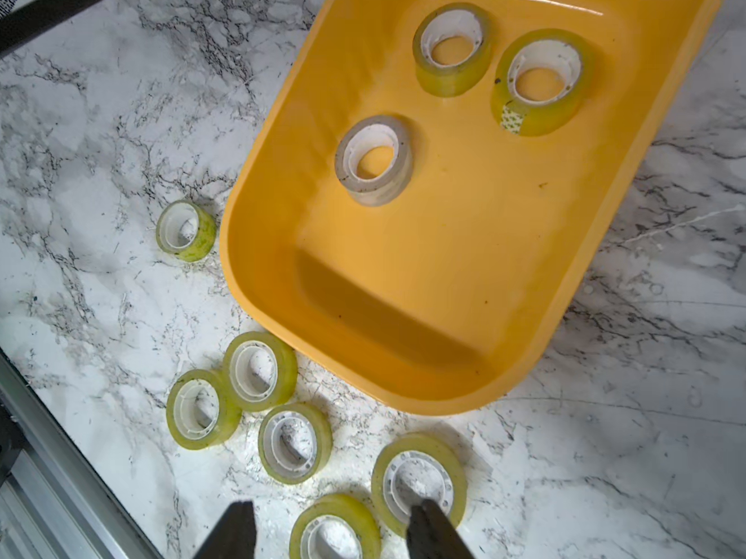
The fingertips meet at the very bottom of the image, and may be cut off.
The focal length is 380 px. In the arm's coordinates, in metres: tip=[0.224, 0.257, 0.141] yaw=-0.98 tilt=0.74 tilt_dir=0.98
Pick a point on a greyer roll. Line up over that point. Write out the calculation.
Greyer roll: pixel (374, 159)
Going straight down, the gripper lands at: (405, 460)
Offset right in the picture ~ -0.016 m
Offset up in the picture ~ 0.173 m
Picture right, in the arm's axes = (cos(yaw), sin(yaw)) = (cos(-0.98), sin(-0.98)) = (0.557, -0.830)
Picture up, in the arm's axes = (-sin(yaw), cos(yaw)) = (0.830, 0.557)
Move = offset right * picture right + offset up * picture up = -0.016 * (0.557, -0.830) + 0.173 * (0.830, 0.557) = (0.135, 0.110) m
New position = tip + move = (0.224, 0.257) + (0.135, 0.110) = (0.359, 0.367) m
Length of the move = sqrt(0.135**2 + 0.110**2) = 0.174 m
Lined up to begin with (within 0.02 m)? 0.174 >= 0.02, so no
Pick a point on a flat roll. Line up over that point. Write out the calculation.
Flat roll: pixel (334, 547)
Going straight down, the gripper lands at: (405, 460)
Offset right in the picture ~ -0.046 m
Offset up in the picture ~ -0.050 m
Picture right, in the arm's axes = (cos(yaw), sin(yaw)) = (cos(-0.98), sin(-0.98)) = (0.557, -0.830)
Picture up, in the arm's axes = (-sin(yaw), cos(yaw)) = (0.830, 0.557)
Move = offset right * picture right + offset up * picture up = -0.046 * (0.557, -0.830) + (-0.050) * (0.830, 0.557) = (-0.067, 0.010) m
New position = tip + move = (0.224, 0.257) + (-0.067, 0.010) = (0.157, 0.267) m
Length of the move = sqrt((-0.067)**2 + 0.010**2) = 0.068 m
Lined up to begin with (within 0.02 m)? 0.068 >= 0.02, so no
